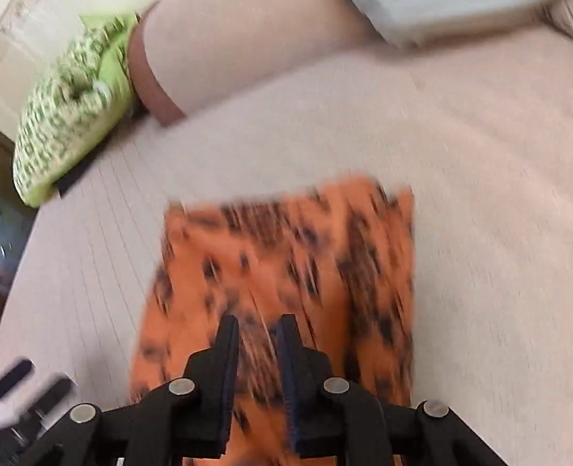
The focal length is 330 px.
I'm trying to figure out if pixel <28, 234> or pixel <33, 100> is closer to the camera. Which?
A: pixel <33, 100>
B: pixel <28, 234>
A
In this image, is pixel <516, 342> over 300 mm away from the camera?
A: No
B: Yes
A
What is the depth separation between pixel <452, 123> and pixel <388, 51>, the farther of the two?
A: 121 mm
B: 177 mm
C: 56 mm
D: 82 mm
A
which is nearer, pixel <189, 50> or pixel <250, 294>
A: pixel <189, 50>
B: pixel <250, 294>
B
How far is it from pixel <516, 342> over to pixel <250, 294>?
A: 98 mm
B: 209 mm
B
